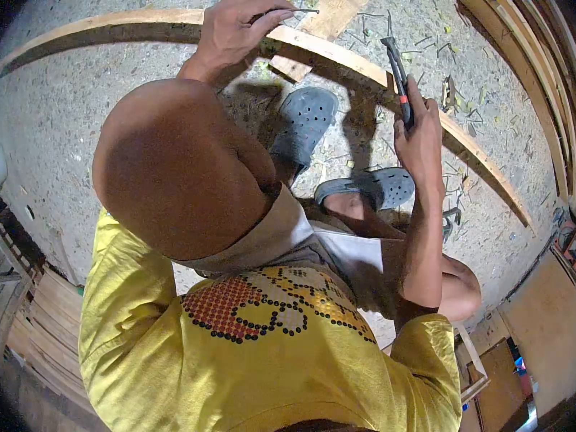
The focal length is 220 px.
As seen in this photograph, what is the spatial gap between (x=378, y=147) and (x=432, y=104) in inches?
11.22

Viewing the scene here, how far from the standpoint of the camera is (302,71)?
370 millimetres

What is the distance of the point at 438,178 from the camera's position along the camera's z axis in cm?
26.4

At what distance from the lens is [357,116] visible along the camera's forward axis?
504mm

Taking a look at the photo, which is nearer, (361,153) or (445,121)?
(445,121)

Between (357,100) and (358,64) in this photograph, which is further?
(357,100)

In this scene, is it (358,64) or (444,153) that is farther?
(444,153)

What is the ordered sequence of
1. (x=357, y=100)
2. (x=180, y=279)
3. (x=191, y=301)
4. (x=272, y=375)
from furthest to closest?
(x=180, y=279)
(x=357, y=100)
(x=191, y=301)
(x=272, y=375)

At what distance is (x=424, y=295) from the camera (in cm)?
29.3

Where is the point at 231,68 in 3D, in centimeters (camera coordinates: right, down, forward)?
(-13.5, -34.6, 42.3)

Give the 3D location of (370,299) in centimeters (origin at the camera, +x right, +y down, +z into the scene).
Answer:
(16.9, 17.2, 41.2)

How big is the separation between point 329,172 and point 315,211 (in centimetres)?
12.7

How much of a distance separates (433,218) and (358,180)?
32.2 centimetres

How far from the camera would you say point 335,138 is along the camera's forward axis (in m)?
0.534

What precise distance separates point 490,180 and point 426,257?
2.409ft

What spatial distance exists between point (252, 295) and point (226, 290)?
30 mm

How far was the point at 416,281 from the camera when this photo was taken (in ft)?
1.000

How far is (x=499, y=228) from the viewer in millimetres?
773

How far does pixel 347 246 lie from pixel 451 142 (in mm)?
505

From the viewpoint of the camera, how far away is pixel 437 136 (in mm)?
249

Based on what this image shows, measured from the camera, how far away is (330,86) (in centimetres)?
45.6

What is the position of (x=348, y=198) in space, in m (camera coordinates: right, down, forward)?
(0.152, -0.043, 0.539)

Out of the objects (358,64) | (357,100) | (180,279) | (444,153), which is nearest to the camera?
(358,64)
